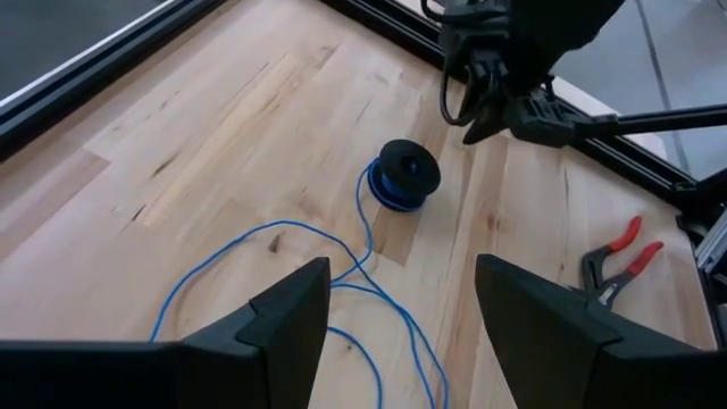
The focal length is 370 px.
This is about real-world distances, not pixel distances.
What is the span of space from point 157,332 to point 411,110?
1.183 feet

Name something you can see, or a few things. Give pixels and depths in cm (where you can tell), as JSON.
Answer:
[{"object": "wire", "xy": [340, 283]}, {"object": "spool", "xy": [404, 176], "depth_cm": 35.6}]

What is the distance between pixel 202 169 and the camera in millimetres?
324

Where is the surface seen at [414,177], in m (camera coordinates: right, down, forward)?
(0.047, -0.029, 0.360)

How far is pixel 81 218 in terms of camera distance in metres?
0.270

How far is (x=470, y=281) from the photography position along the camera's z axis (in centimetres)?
36.3

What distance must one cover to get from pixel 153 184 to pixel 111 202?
0.108ft

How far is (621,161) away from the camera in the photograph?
55.2 centimetres

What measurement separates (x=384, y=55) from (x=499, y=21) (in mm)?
230

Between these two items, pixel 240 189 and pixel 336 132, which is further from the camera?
pixel 336 132

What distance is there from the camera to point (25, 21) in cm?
124.3

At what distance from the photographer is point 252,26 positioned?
17.39 inches

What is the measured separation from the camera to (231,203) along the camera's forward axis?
0.316 meters

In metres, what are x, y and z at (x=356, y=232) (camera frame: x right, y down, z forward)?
(-0.009, 0.023, 0.346)

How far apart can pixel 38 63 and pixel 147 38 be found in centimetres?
121.3

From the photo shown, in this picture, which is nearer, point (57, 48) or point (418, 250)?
point (418, 250)

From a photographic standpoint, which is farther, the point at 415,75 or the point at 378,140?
the point at 415,75

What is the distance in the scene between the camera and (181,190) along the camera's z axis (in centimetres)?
30.8
